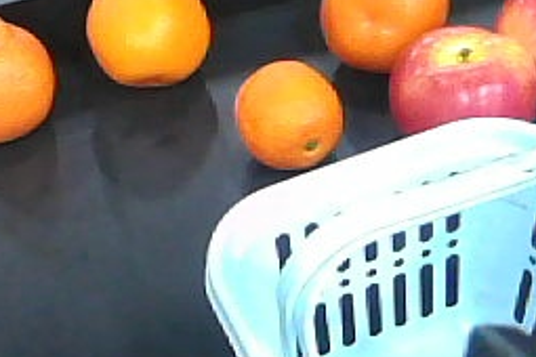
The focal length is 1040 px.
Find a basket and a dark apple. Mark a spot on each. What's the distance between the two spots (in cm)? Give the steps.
Basket: pixel (368, 290), depth ≈ 59.9 cm
Dark apple: pixel (457, 74), depth ≈ 66.1 cm
Offset in the image plane ≈ 14.6 cm
Depth offset = 66.1 - 59.9 = 6.2 cm
Straight-line distance = √(offset in the image plane² + depth offset²) = √(14.6² + 6.2²) = 15.9 cm
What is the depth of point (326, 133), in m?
0.700
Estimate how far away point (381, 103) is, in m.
0.763
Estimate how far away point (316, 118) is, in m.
0.694
